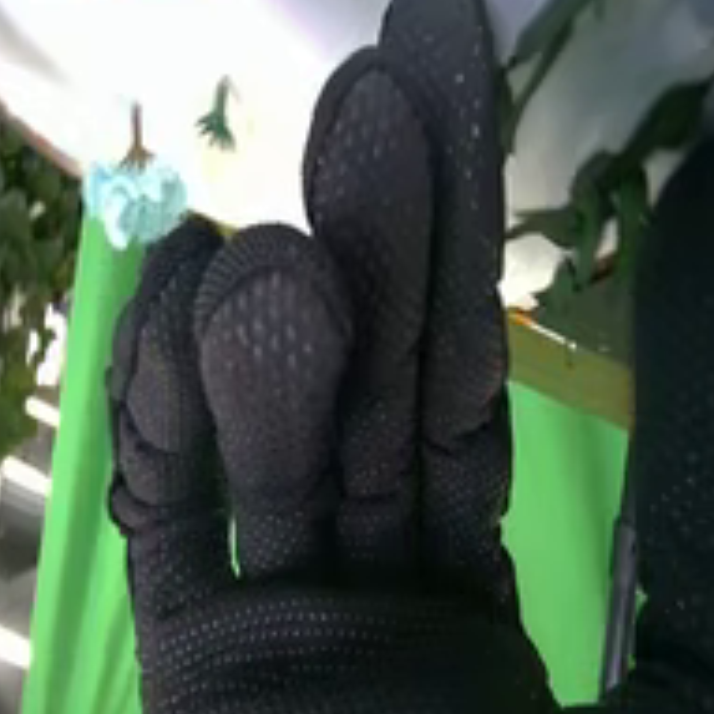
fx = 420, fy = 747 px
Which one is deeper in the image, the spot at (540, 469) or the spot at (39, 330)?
spot at (39, 330)
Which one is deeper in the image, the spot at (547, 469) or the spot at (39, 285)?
spot at (39, 285)
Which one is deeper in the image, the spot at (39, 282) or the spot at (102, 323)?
spot at (39, 282)
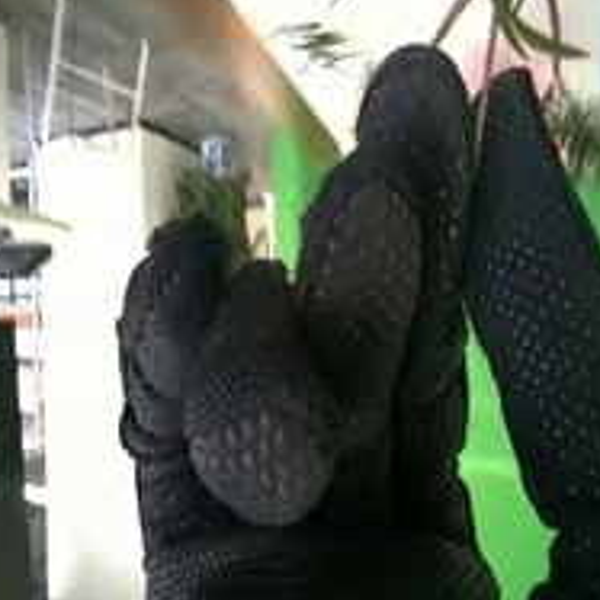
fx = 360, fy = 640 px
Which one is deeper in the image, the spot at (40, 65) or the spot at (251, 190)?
spot at (251, 190)
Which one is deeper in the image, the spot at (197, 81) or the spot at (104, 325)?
spot at (104, 325)
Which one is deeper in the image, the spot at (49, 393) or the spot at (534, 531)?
spot at (49, 393)
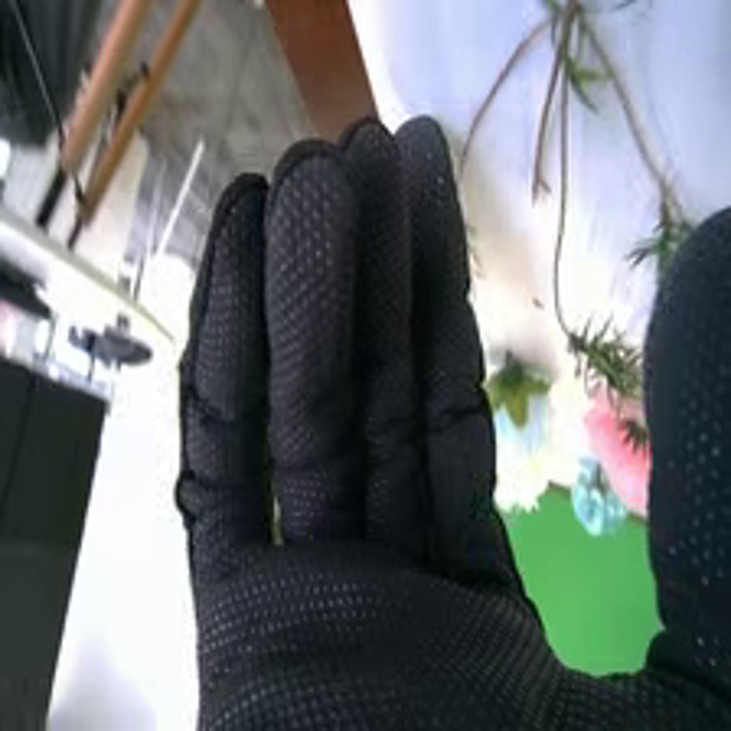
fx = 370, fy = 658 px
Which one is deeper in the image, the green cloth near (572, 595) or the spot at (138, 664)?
spot at (138, 664)
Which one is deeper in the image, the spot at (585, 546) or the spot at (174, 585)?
spot at (174, 585)
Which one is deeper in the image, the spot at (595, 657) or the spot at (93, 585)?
spot at (93, 585)
